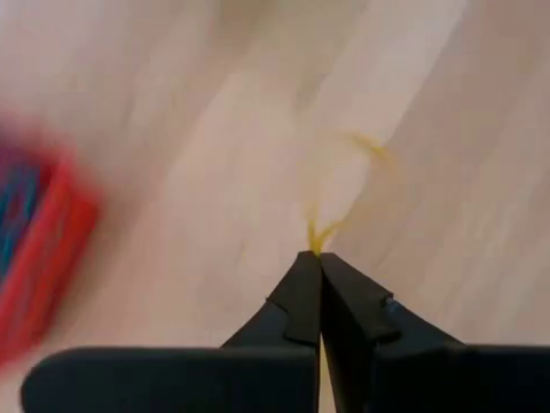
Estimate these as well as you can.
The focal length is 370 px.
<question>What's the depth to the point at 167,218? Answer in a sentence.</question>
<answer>The point at 167,218 sits 19.6 cm from the camera.</answer>
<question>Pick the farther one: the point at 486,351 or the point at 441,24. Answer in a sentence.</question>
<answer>Comparing the point at 441,24 and the point at 486,351, the more distant object is the point at 441,24.</answer>
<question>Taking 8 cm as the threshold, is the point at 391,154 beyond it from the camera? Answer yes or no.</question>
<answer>yes</answer>
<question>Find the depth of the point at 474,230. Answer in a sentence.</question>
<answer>The point at 474,230 is at a depth of 18.1 cm.</answer>
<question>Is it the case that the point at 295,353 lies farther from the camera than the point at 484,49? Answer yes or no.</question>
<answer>no</answer>
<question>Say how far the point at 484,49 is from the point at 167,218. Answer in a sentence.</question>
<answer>The vector from the point at 484,49 to the point at 167,218 has a length of 19.0 cm.</answer>
